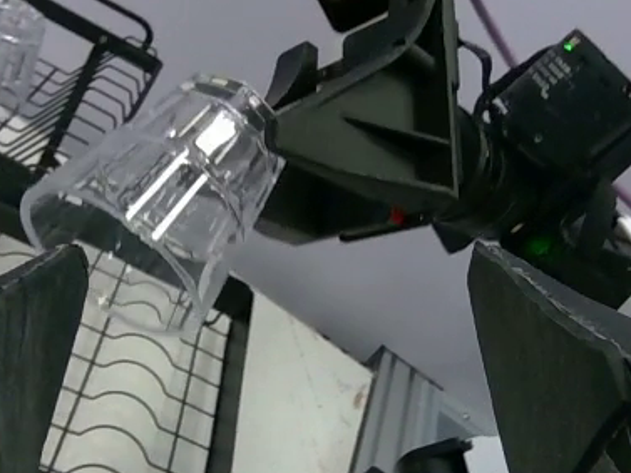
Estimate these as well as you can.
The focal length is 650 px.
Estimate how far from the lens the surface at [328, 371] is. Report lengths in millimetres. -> 788 mm
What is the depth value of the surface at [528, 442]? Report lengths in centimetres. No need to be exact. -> 12 cm
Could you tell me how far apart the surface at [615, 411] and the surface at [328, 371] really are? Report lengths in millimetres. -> 720 mm
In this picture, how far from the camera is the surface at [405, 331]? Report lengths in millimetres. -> 861 mm
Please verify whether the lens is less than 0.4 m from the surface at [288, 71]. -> yes
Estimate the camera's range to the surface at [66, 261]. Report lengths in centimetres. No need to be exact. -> 14 cm
